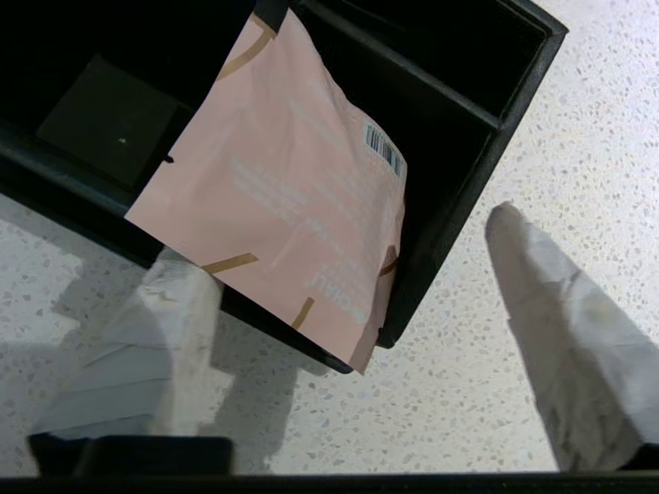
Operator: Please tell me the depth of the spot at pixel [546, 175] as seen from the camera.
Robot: The camera is 10.0 inches from the spot at pixel [546, 175].
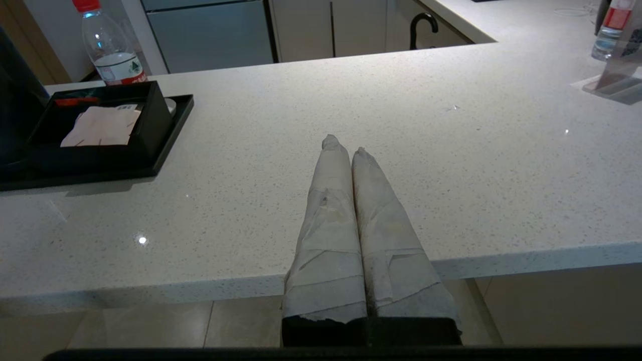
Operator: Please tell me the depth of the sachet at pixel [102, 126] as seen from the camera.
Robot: The camera is 17.8 inches from the sachet at pixel [102, 126].
